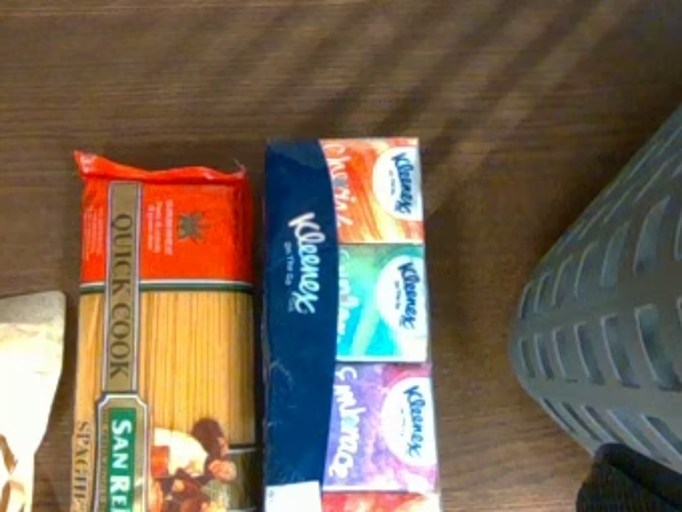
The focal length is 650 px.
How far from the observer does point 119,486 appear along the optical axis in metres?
0.286

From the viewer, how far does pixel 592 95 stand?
394 mm

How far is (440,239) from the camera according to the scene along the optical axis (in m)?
0.363

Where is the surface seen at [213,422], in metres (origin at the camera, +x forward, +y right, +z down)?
(0.296, -0.059, 0.077)

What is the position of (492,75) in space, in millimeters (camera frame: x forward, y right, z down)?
(389, 86, -105)

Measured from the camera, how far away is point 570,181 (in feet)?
1.249

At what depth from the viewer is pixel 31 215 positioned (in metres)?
0.336

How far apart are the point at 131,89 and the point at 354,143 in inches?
5.51

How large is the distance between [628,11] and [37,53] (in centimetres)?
35.1

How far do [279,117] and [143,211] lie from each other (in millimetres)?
100

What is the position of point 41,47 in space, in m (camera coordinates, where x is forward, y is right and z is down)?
(0.357, -0.173, -0.120)

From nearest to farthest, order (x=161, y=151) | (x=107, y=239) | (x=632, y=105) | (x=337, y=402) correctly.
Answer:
1. (x=337, y=402)
2. (x=107, y=239)
3. (x=161, y=151)
4. (x=632, y=105)

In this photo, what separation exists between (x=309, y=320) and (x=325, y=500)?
0.076 meters

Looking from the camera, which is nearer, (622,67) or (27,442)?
(27,442)

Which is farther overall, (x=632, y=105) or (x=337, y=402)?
(x=632, y=105)

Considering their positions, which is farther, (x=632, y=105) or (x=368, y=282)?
(x=632, y=105)

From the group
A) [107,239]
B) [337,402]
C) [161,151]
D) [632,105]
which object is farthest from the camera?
[632,105]

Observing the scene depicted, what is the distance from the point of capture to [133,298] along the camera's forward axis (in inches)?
11.93

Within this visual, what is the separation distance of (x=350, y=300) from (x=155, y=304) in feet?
0.304

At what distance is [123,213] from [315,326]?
111 millimetres

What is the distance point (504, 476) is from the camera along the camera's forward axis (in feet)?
1.117

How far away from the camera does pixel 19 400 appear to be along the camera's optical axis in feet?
0.965

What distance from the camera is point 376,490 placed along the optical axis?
0.277 meters
